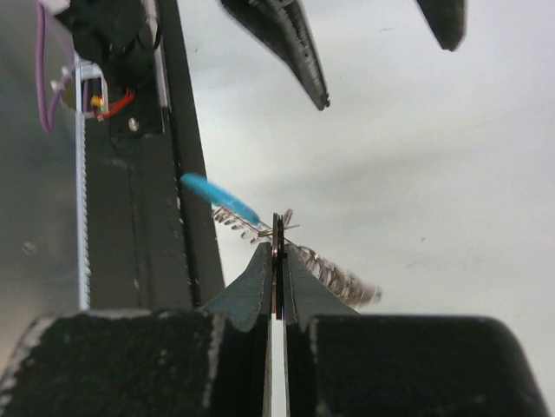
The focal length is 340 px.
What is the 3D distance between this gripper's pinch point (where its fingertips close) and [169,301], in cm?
27.9

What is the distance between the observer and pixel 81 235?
412mm

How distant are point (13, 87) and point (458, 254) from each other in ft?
2.151

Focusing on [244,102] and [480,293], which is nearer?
[480,293]

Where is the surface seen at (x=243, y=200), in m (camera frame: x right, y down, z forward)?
(-0.048, -0.013, 0.432)

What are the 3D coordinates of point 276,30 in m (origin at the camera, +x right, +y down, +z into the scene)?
(-0.002, -0.075, 0.142)

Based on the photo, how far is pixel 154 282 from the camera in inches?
15.37

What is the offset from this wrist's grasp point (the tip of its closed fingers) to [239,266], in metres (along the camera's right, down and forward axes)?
(-0.048, 0.049, 0.253)

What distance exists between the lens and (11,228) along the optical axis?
41.7 cm

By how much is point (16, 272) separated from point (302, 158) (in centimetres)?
37.4

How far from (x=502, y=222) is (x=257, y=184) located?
1.028 feet

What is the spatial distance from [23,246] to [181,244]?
0.195 meters

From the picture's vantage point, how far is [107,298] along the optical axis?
1.262ft

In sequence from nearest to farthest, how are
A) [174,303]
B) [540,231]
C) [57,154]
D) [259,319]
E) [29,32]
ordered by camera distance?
[259,319] < [174,303] < [540,231] < [57,154] < [29,32]

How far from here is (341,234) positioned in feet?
1.368

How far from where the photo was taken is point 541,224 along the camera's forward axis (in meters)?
0.424

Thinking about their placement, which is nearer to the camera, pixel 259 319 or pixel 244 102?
pixel 259 319

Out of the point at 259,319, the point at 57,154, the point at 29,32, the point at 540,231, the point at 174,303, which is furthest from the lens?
the point at 29,32

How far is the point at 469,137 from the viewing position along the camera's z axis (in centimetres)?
46.5

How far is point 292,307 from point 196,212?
1.191ft

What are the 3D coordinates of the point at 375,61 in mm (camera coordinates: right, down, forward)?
(141, -225, 508)

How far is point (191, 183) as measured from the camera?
17.28 inches

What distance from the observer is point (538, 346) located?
37.5cm

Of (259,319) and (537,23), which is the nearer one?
(259,319)

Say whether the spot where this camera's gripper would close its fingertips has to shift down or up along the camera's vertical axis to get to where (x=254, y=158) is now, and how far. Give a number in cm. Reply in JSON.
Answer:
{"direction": "up", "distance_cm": 8.6}

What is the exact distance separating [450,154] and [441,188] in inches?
2.16

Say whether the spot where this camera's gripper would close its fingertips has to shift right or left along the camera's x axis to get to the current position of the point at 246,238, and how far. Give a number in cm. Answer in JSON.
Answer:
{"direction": "left", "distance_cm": 4.1}
